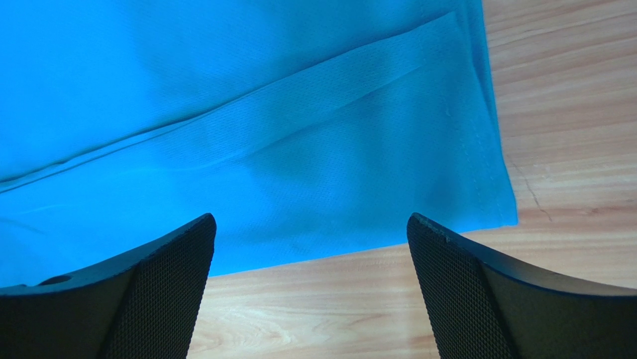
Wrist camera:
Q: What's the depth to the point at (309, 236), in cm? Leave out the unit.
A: 19.3
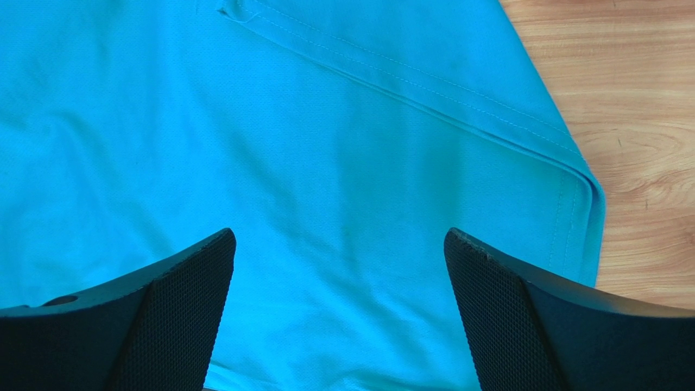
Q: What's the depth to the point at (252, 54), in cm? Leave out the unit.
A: 22.8
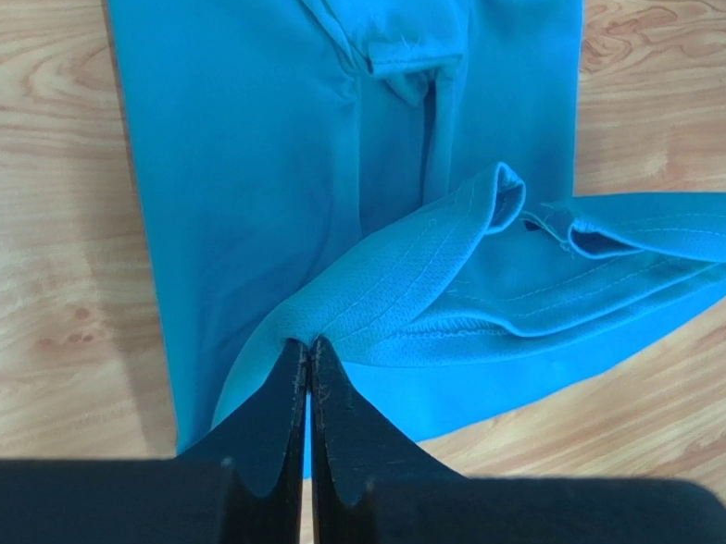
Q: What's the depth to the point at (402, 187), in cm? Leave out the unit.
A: 29.3
